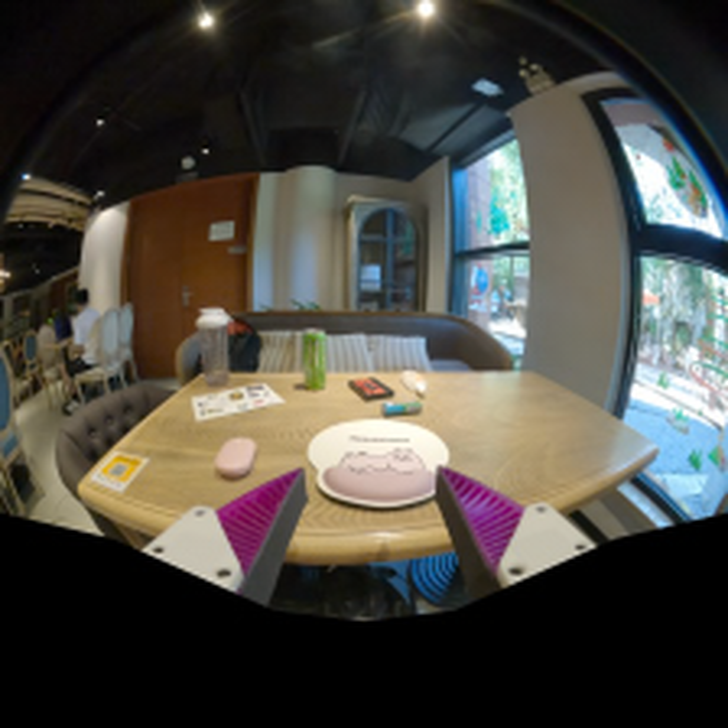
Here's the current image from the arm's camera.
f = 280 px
| depth at point (544, 476) | 35.5 cm |
| the pink mouse at (235, 456) range from camera | 38.0 cm |
| depth offset the sofa at (375, 336) relative to the wooden table at (537, 433) | 124.5 cm |
